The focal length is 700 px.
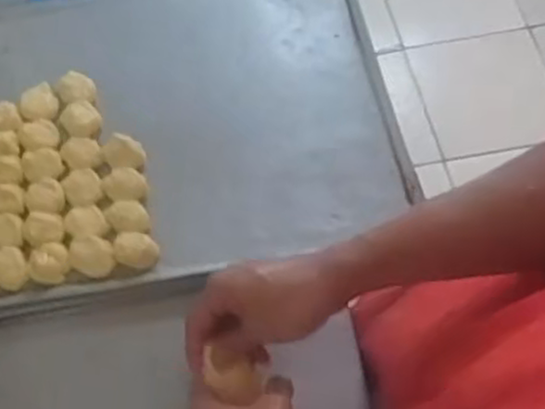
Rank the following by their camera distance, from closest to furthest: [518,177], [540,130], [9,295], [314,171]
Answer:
[518,177], [9,295], [314,171], [540,130]

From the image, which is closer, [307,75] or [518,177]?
[518,177]

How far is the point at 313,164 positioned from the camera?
0.685 metres

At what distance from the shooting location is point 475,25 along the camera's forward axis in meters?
1.776

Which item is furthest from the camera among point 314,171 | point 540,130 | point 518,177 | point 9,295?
point 540,130

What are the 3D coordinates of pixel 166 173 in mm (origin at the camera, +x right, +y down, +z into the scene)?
(-104, -29, 656)

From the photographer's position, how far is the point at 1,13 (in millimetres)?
717

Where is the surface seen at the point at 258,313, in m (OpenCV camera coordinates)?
(-0.014, 0.077, 0.504)

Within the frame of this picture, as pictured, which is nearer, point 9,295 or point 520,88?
point 9,295

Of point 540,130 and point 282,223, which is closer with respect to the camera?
point 282,223

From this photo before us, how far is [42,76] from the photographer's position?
70.0 cm

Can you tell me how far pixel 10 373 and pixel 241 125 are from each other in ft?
1.059

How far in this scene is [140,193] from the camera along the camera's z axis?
2.106 ft

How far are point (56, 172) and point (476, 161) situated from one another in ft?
3.891

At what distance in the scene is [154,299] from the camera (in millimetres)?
642

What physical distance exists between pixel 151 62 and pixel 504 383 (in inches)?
18.28

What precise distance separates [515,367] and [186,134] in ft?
1.254

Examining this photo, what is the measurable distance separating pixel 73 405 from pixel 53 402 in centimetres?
1.9

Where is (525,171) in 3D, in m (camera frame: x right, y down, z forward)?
(0.152, -0.021, 0.476)

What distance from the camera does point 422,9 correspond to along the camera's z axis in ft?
5.844

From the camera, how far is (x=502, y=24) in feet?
5.870

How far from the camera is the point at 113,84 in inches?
27.38

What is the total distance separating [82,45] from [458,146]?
1.108 metres
